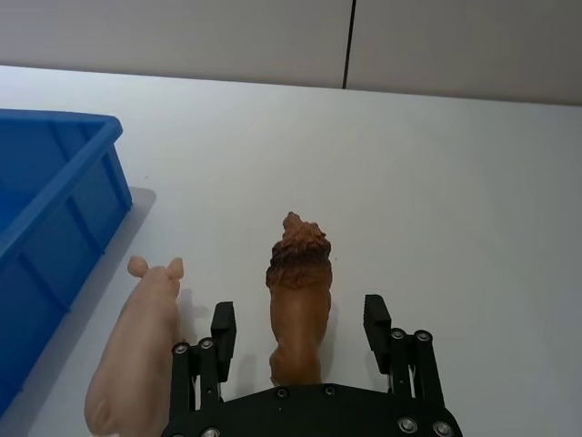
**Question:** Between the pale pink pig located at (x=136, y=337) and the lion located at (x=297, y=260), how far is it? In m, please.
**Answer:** 0.080 meters

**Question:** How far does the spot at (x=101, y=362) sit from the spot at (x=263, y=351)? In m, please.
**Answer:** 0.085 meters

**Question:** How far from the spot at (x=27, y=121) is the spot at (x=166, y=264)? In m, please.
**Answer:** 0.141 meters

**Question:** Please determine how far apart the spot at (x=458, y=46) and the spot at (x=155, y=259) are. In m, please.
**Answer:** 0.406 meters

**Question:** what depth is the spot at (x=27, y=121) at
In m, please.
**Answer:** 0.250 meters

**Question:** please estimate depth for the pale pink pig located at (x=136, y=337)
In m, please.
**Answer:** 0.156 meters

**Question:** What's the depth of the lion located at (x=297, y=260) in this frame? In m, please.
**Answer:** 0.173 meters

